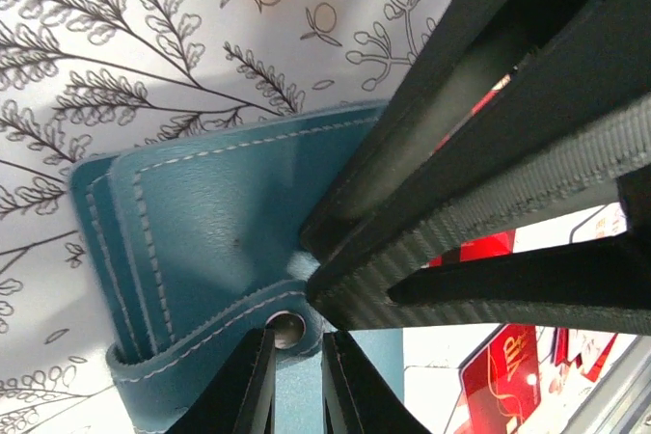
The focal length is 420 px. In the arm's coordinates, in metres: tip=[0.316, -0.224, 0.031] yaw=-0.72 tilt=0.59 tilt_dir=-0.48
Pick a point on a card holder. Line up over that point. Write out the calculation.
Card holder: at (193, 204)
Where the gripper would land: (292, 344)
Error right in the picture ≈ -0.019 m
Error up in the picture ≈ 0.037 m
Picture right, in the arm's axes = (cos(yaw), sin(yaw)) = (cos(-0.72), sin(-0.72)) = (0.752, -0.659)
Picture up, in the arm's axes = (-sin(yaw), cos(yaw)) = (0.659, 0.752)
Move = error right × picture right + error up × picture up = -0.019 × (0.752, -0.659) + 0.037 × (0.659, 0.752) = (0.010, 0.040) m
Goal = tip + move = (0.316, -0.224) + (0.010, 0.040) = (0.326, -0.184) m
Length of the move = √(0.010² + 0.040²) = 0.041 m
Lined up to begin with (within 0.02 m)? 0.041 ≥ 0.02, so no
